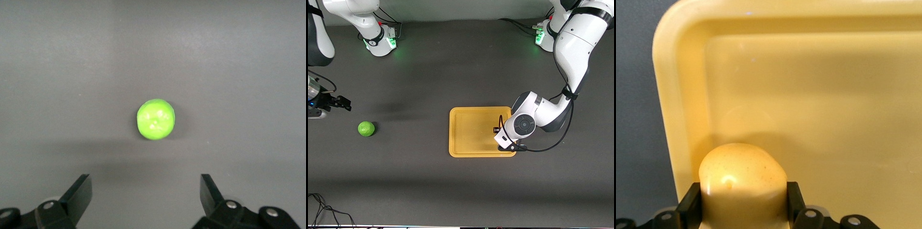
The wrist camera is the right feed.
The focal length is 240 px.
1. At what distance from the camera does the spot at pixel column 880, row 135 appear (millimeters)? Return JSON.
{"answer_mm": 192}
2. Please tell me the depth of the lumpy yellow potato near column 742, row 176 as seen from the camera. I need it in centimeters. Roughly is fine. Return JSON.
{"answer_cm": 14}
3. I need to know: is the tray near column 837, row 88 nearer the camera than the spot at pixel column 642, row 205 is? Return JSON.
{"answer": true}
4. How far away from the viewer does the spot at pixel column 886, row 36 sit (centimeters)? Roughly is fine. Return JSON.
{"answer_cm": 17}
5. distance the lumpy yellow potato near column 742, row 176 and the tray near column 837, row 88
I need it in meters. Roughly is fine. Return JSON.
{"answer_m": 0.10}
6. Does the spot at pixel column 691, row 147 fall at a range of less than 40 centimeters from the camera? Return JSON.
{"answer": true}
